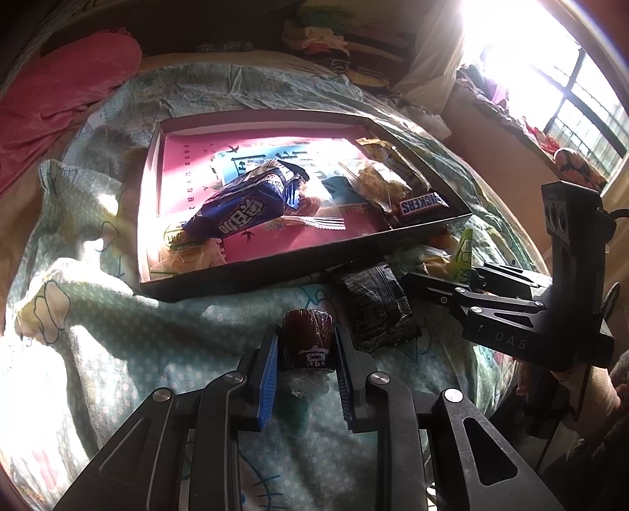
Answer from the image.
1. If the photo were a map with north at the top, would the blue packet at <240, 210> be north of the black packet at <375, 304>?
yes
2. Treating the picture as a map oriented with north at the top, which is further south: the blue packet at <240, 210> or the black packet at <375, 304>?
the black packet
